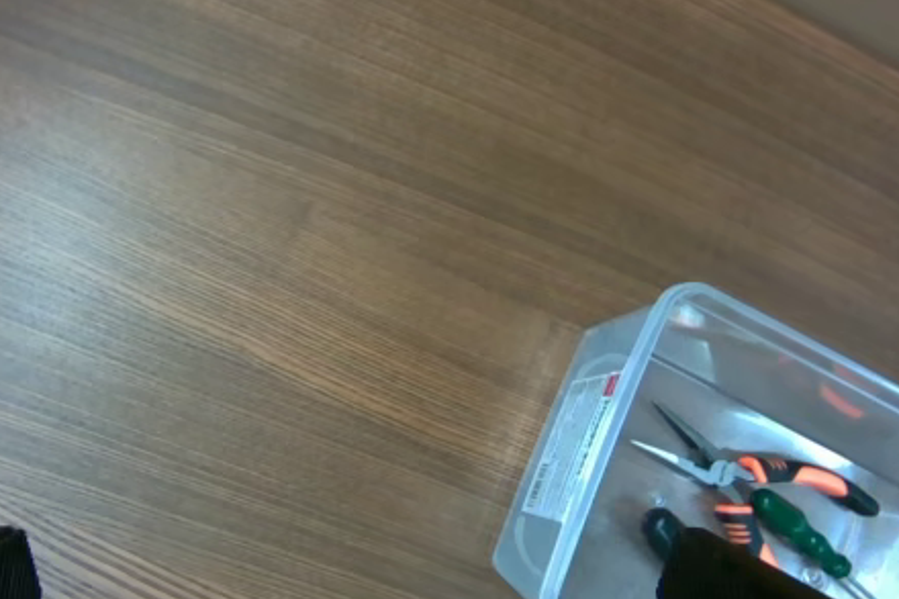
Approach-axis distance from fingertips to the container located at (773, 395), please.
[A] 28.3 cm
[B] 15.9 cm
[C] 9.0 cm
[A] 28.3 cm
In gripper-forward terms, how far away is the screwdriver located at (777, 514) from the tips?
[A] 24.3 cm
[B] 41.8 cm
[A] 24.3 cm
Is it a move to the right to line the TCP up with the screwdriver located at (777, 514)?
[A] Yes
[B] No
[A] Yes
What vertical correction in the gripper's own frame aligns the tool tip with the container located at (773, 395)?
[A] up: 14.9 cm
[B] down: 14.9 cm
[B] down: 14.9 cm
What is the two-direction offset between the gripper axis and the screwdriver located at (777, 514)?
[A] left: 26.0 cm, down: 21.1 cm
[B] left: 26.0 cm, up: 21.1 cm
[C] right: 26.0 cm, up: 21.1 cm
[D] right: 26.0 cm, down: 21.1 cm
[D] right: 26.0 cm, down: 21.1 cm
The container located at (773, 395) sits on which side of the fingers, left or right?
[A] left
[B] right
[B] right
